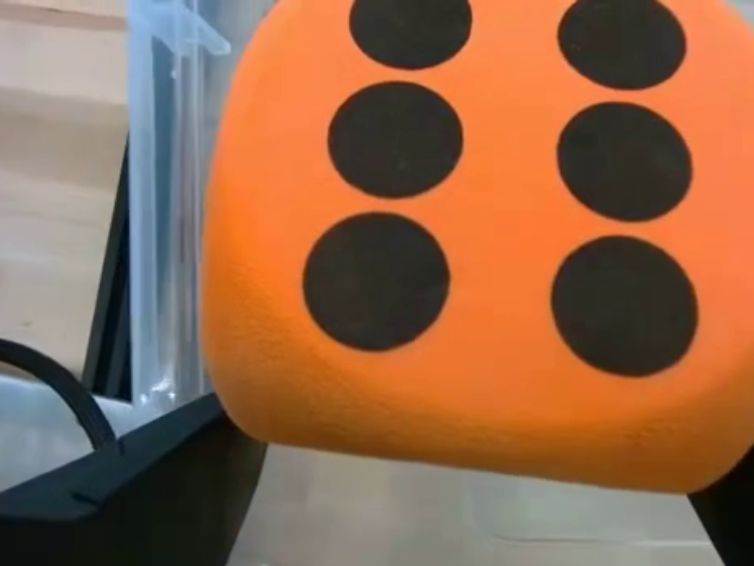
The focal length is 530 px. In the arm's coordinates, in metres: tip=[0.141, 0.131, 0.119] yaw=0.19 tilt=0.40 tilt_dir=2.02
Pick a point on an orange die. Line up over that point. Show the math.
Orange die: at (507, 238)
Spot straight below the gripper: (468, 392)
Gap right in the image ≈ 0.006 m
Gap up in the image ≈ 0.025 m
Image right, in the arm's axes = (cos(yaw), sin(yaw)) = (cos(0.19), sin(0.19)) = (0.982, 0.189)
Image up, in the arm's axes = (-sin(yaw), cos(yaw)) = (-0.189, 0.982)
Move = gap right × image right + gap up × image up = 0.006 × (0.982, 0.189) + 0.025 × (-0.189, 0.982) = (0.001, 0.026) m
Target = tip + move = (0.141, 0.131) + (0.001, 0.026) = (0.142, 0.157) m
Distance to move = √(0.001² + 0.026²) = 0.026 m
Lined up before moving (within 0.02 m)? 0.026 ≥ 0.02, so no
